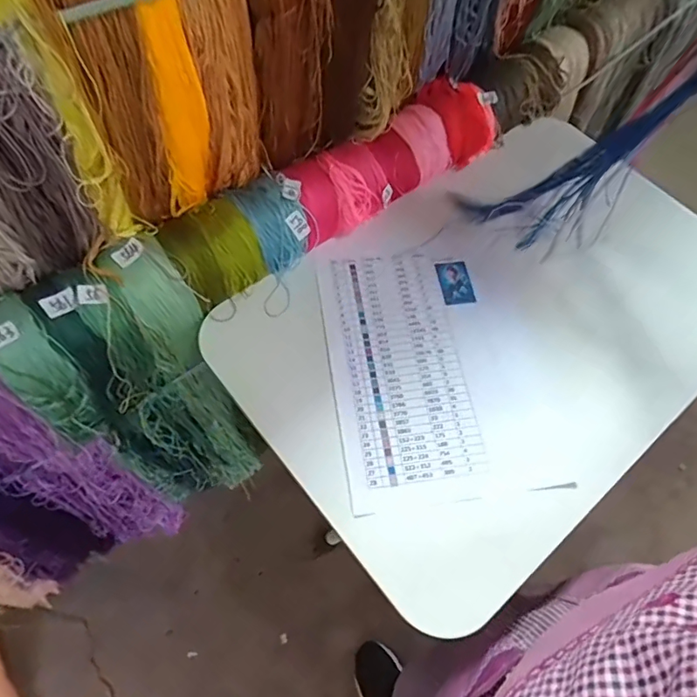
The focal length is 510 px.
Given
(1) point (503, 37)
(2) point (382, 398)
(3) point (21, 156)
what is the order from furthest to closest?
(1) point (503, 37)
(2) point (382, 398)
(3) point (21, 156)

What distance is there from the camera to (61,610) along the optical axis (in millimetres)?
1108

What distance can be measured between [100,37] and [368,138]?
28.5 cm

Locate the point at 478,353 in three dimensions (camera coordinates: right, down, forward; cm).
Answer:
(13.6, 0.5, 53.4)

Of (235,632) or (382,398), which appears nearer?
(382,398)

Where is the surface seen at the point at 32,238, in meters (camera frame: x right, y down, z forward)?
(-0.260, -0.090, 0.421)

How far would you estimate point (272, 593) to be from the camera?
1175 millimetres

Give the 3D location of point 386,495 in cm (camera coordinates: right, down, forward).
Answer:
(3.4, 13.2, 45.8)

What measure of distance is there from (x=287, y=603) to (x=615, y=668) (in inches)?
42.35

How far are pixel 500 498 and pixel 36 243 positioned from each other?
1.495ft

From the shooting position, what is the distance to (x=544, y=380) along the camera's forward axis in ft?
1.724

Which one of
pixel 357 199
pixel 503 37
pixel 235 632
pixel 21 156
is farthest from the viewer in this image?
pixel 235 632

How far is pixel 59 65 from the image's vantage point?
0.352 metres

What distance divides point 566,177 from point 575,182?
2.5 centimetres

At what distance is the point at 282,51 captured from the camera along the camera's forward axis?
449 mm

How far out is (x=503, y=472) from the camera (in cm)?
47.5

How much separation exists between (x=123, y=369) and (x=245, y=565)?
2.822 feet

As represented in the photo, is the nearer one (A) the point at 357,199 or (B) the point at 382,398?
(B) the point at 382,398

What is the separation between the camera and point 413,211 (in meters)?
0.601

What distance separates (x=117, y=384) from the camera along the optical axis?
1.680ft

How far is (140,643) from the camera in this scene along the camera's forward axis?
44.80 inches

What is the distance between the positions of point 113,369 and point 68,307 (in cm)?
7.1
